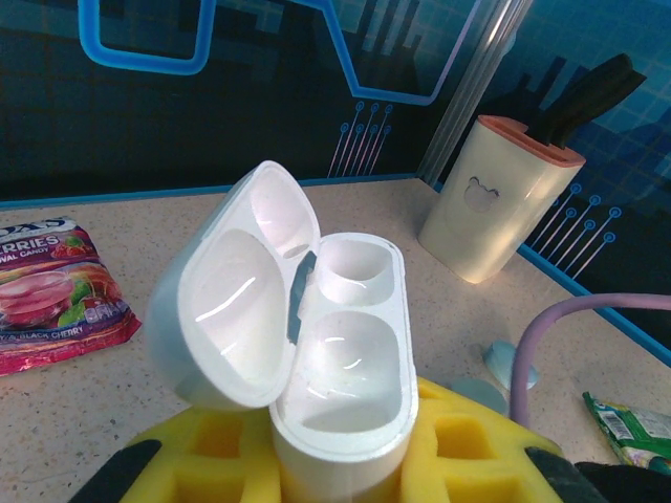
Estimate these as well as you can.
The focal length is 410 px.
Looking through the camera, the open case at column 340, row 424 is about 2.4 inches away.
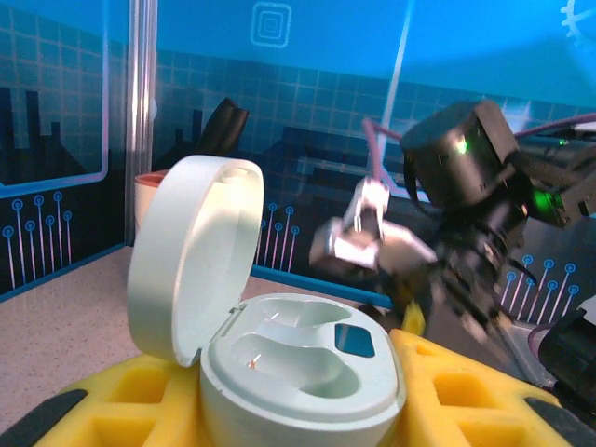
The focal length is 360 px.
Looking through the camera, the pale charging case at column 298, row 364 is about 2.7 inches away.
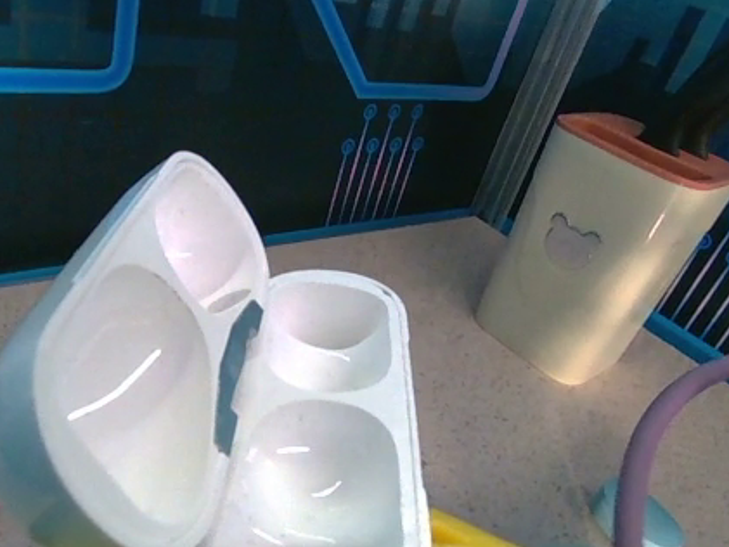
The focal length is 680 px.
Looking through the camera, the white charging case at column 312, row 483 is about 2.7 inches away.
